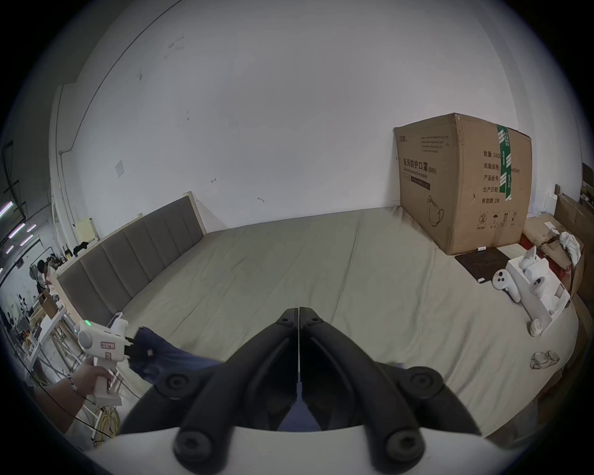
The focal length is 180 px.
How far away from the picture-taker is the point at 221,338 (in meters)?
0.409

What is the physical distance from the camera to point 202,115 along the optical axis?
945 millimetres

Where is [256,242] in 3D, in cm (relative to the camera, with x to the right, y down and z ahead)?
(-22.2, 2.5, 95.1)

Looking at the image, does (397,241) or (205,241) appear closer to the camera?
(397,241)

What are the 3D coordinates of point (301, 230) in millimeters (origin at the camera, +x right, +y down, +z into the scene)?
(25, -38, 964)

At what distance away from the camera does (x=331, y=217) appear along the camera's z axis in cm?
104.8

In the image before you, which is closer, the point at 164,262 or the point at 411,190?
the point at 411,190

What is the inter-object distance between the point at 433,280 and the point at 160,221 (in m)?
1.432

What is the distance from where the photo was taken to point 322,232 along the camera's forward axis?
0.883 m

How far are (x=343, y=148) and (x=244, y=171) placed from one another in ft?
2.184

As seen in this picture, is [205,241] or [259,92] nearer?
[259,92]

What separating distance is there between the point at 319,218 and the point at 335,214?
10.6 centimetres

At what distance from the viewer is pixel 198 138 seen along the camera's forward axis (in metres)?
1.033

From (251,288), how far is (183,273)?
49.0 cm

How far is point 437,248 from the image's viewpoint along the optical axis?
21.50 inches

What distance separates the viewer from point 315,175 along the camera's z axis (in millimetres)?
1053

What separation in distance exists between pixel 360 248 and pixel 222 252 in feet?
2.395

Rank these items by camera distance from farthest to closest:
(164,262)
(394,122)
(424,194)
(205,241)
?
(205,241) → (164,262) → (394,122) → (424,194)

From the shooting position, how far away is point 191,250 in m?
1.075

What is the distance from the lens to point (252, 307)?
1.674 ft

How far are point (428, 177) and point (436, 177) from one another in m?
0.068

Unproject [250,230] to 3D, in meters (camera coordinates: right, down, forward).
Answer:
(-0.310, -0.048, 1.151)

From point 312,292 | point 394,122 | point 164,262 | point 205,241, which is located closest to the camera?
point 312,292
